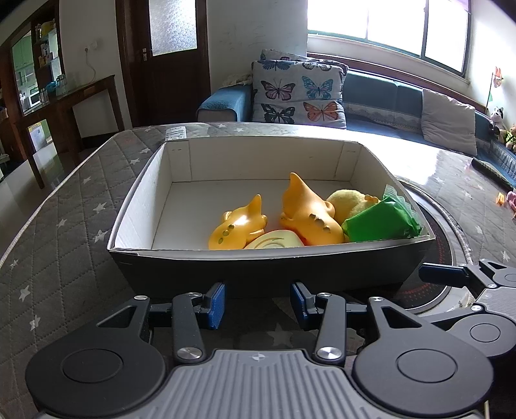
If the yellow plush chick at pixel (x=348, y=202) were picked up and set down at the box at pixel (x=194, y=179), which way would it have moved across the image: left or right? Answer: left
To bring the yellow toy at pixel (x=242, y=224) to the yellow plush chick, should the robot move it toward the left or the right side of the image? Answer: right
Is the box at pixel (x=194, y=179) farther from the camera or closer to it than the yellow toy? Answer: farther
